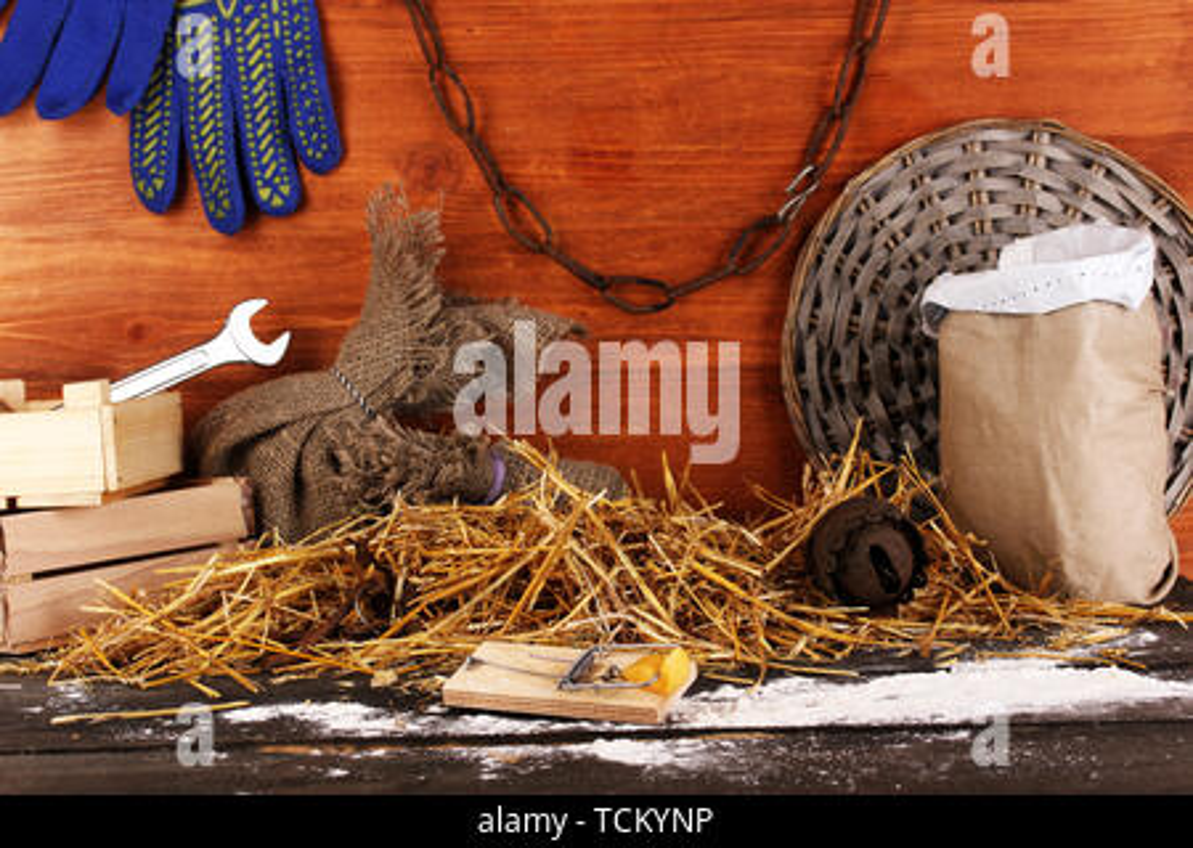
Find the real distance, not the image one, between the metal wrench at <208, 356> and the burlap sack at <372, 393>.
They're about 92 millimeters apart.
Find the depth of the burlap sack at <372, 393>.
The depth is 856 millimeters.
